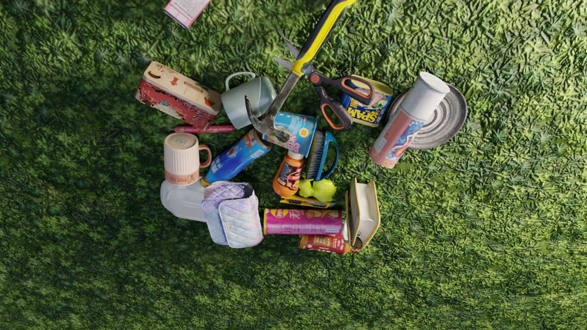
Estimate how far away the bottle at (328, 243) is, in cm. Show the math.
Opposite edges: (299, 235), (358, 252)
Physical span parallel to the image plane ≈ 17.7 cm
Apparent span = √((358 − 299)² + (252 − 235)²) = 61 px
Focal length ≈ 420 px
Distance from the camera = focal length × physical span ÷ apparent span = 420 × 17.7 ÷ 61 = 121.9 cm
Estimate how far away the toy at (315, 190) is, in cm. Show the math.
Opposite edges: (299, 183), (335, 192)
Physical span parallel to the image plane ≈ 9.5 cm
Apparent span = √((335 − 299)² + (192 − 183)²) = 37 px
Distance from the camera = focal length × physical span ÷ apparent span = 420 × 9.5 ÷ 37 = 107.8 cm
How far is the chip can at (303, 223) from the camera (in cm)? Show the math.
Opposite edges: (263, 221), (342, 222)
Physical span parallel to the image plane ≈ 21.4 cm
Apparent span = √((342 − 263)² + (222 − 221)²) = 79 px
Distance from the camera = focal length × physical span ÷ apparent span = 420 × 21.4 ÷ 79 = 113.8 cm
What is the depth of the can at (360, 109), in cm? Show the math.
Opposite edges: (342, 93), (385, 110)
Physical span parallel to the image plane ≈ 10.0 cm
Apparent span = √((385 − 342)² + (110 − 93)²) = 46 px
Distance from the camera = focal length × physical span ÷ apparent span = 420 × 10.0 ÷ 46 = 91.3 cm
